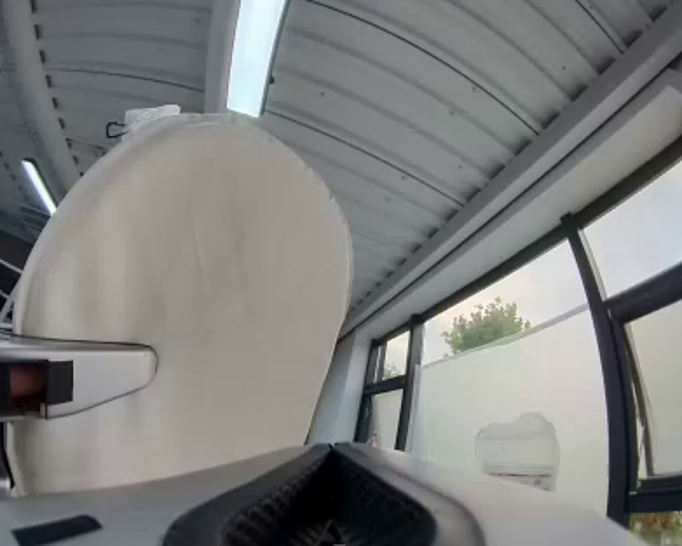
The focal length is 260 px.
Prompt: Looking at this photo, is the surface at (x=541, y=316) or the surface at (x=354, y=328) farther from where the picture was taken?
Response: The surface at (x=354, y=328)

Prompt: Please compute the straight-line distance between the surface at (x=354, y=367) and the surface at (x=358, y=196). Report lengths in metres.
Response: Approx. 2.05 meters

Prompt: Compute the depth of the surface at (x=384, y=417) in camera coordinates. Report lengths in metres.
Response: Approx. 2.48 meters

Prompt: depth of the surface at (x=354, y=367)
Report lengths in metres.
Response: Approx. 3.08 meters

Prompt: distance from camera to the surface at (x=574, y=248) (metres)?
Response: Approx. 1.17 meters

